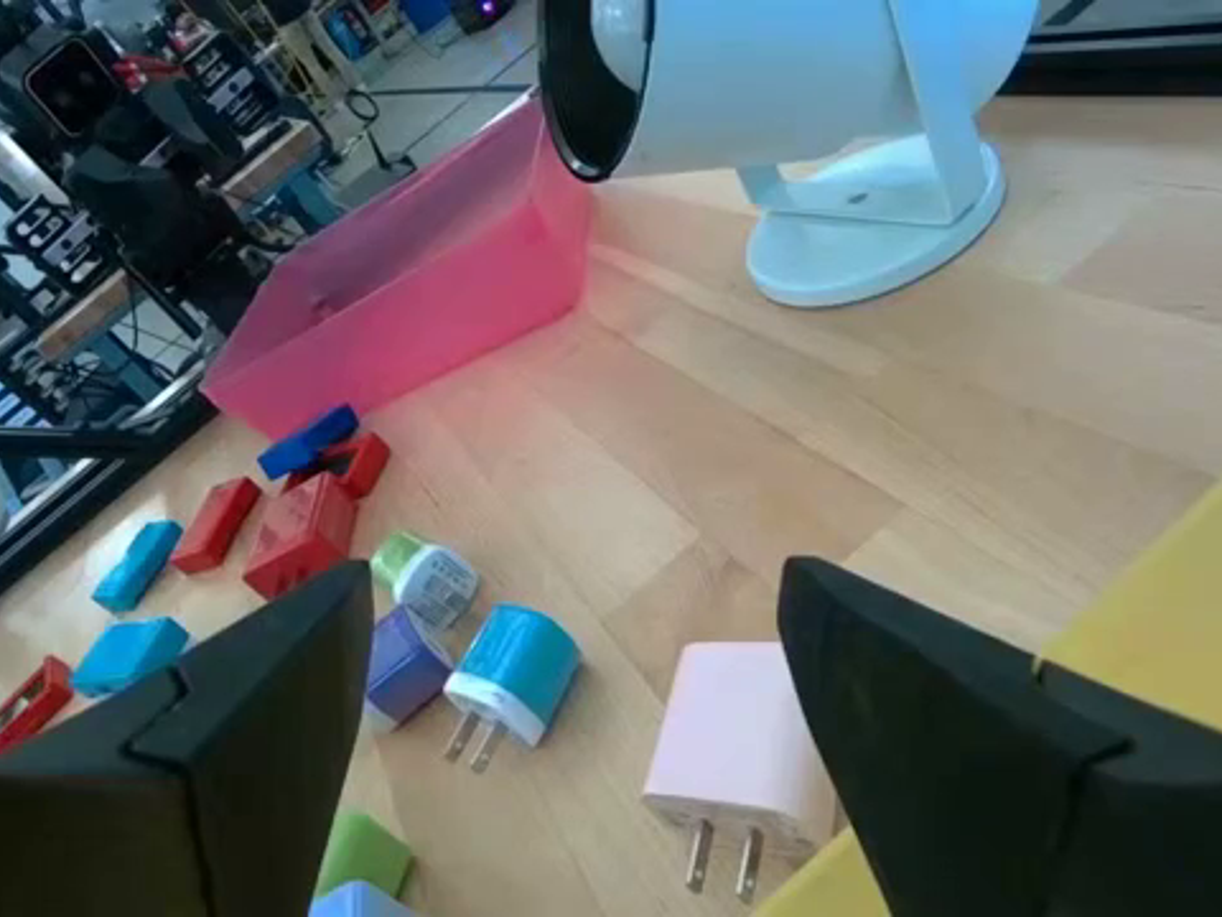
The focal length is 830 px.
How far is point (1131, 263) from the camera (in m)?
0.26
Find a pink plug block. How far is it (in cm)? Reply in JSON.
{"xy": [734, 775], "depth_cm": 18.9}
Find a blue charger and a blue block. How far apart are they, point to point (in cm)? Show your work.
Blue charger: pixel (507, 683), depth ≈ 25.1 cm
Blue block: pixel (123, 584), depth ≈ 50.9 cm
Offset in the image plane ≈ 24.0 cm
Depth offset = 50.9 - 25.1 = 25.8 cm
Straight-line distance = sqrt(offset in the image plane^2 + depth offset^2) = sqrt(24.0^2 + 25.8^2) = 35.2 cm
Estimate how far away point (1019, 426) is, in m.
0.24
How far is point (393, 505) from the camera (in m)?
0.42
